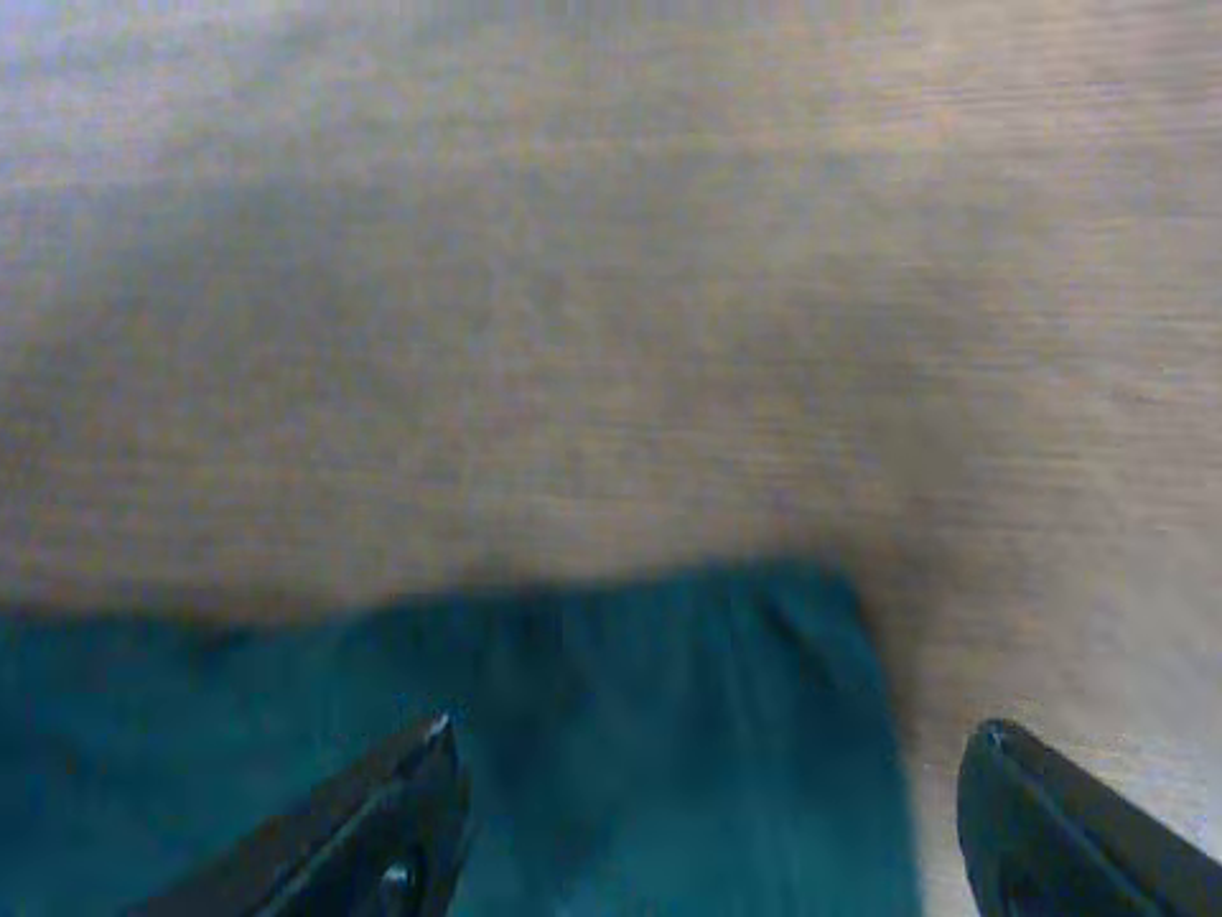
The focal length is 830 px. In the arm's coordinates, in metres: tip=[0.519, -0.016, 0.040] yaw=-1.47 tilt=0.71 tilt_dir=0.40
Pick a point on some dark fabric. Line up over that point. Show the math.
Dark fabric: pixel (670, 704)
Spot straight below the gripper: (774, 732)
Gap right in the image ≈ -0.019 m
Gap up in the image ≈ 0.004 m
Image right, in the arm's axes = (cos(yaw), sin(yaw)) = (cos(-1.47), sin(-1.47)) = (0.101, -0.995)
Image up, in the arm's axes = (-sin(yaw), cos(yaw)) = (0.995, 0.101)
Move = gap right × image right + gap up × image up = -0.019 × (0.101, -0.995) + 0.004 × (0.995, 0.101) = (0.002, 0.019) m
Goal = tip + move = (0.519, -0.016) + (0.002, 0.019) = (0.521, 0.003) m
Length of the move = √(0.002² + 0.019²) = 0.019 m
Already lined up (within 0.02 m)? 0.019 < 0.02, so yes
